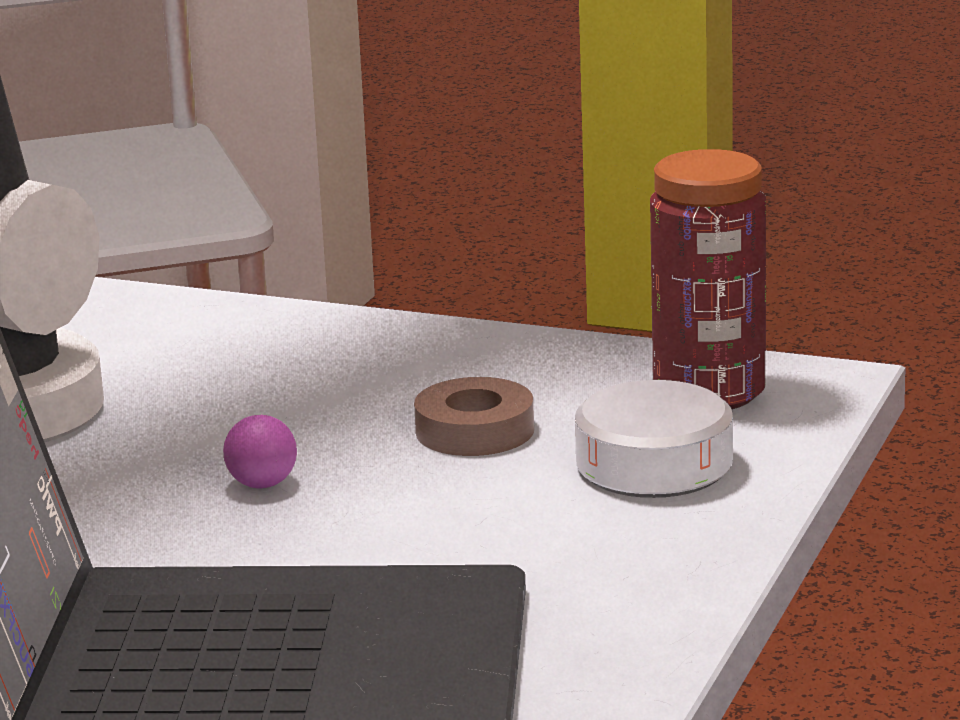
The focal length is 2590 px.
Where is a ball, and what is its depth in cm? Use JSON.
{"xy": [260, 451], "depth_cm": 137.8}
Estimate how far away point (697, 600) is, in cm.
126.3
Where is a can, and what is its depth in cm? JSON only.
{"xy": [654, 438], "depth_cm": 135.8}
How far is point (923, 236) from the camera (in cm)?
393.1
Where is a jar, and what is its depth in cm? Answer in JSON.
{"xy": [709, 273], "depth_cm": 143.2}
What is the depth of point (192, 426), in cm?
148.2
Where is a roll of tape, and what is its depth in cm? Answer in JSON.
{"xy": [474, 416], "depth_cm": 143.2}
